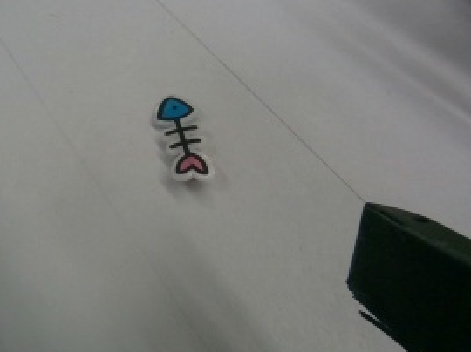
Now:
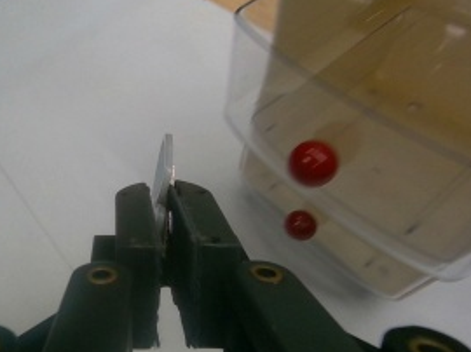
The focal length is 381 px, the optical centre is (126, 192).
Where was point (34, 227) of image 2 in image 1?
[166, 20]
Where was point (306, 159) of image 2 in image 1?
out of view
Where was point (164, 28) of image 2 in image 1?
out of view
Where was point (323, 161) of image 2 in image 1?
out of view
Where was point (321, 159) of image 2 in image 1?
out of view
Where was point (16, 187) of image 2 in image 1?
out of view
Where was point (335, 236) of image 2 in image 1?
out of view
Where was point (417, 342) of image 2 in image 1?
on the gripper
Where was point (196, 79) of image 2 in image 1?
out of view
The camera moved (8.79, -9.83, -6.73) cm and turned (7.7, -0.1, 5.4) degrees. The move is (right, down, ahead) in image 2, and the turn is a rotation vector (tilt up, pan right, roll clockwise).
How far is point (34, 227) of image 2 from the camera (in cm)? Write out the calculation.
Match in image 1: (166, 20)
Lens distortion: small
Corrected for the turn = (166, 20) rotated by (-7.7, 0.1, -5.4) degrees = (151, 76)
Shift in y = 76 - 227 = -151 px
Pixels from centre = 76 - 192 = -116 px
Depth = (focal length * move down - pixels from centre * move ahead) / shift = (381 * (-9.83) - (-116) * (-6.73)) / (-151) = (-3745.23 - 780.68) / (-151) = -4525.91 / (-151) = 30.0 cm
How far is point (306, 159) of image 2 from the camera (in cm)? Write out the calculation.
Match in image 1: out of view, so can't triangulate
Depth: about 13.5 cm
